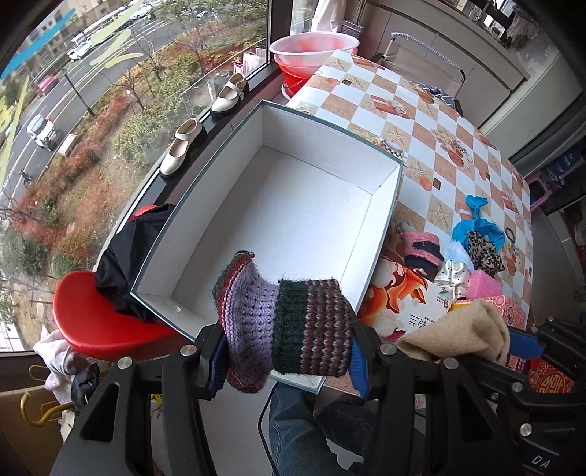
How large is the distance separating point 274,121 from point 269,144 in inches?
2.28

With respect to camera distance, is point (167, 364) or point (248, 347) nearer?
point (167, 364)

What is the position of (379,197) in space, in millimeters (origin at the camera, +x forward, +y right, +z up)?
(288, 128, 72)

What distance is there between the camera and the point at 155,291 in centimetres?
22.5

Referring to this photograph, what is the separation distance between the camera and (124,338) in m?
0.330

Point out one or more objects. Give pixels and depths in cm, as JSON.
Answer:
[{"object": "knitted sock", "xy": [282, 322], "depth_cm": 9.2}, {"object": "open white box", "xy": [293, 205], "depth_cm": 31.9}]

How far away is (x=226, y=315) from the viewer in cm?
9.0

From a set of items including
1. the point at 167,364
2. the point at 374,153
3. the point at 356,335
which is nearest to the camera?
the point at 167,364

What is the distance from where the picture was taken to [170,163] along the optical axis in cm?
66.5

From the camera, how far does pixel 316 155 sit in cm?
31.4

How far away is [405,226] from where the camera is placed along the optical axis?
0.330m

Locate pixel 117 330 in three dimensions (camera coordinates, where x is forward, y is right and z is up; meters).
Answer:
(0.344, -0.349, -0.166)

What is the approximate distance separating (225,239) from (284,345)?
232mm

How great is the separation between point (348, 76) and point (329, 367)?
0.592 m

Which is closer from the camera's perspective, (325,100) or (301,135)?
(301,135)

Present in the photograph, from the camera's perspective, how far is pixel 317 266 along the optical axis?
300mm

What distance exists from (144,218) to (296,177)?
15.52 inches

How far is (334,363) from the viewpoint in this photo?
0.086 m
